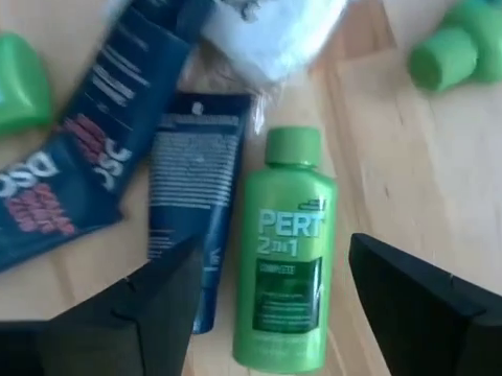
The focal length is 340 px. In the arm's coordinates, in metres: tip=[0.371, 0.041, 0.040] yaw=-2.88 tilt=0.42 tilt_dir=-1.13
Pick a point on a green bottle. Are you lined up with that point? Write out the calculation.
Green bottle: pixel (288, 245)
Going straight down, the gripper lands at: (282, 239)
Gap right in the picture ~ 0.002 m
Gap up in the picture ~ -0.003 m
Picture right, in the arm's axes = (cos(yaw), sin(yaw)) = (cos(-2.88), sin(-2.88)) = (-0.966, -0.259)
Picture up, in the arm's axes = (-sin(yaw), cos(yaw)) = (0.259, -0.966)
Move = gap right * picture right + gap up * picture up = 0.002 * (-0.966, -0.259) + (-0.003) * (0.259, -0.966) = (-0.003, 0.002) m
Target = tip + move = (0.371, 0.041) + (-0.003, 0.002) = (0.368, 0.043) m
Distance to move = sqrt((-0.003)**2 + 0.002**2) = 0.004 m
Lined up (within 0.02 m)? 0.004 < 0.02, so yes
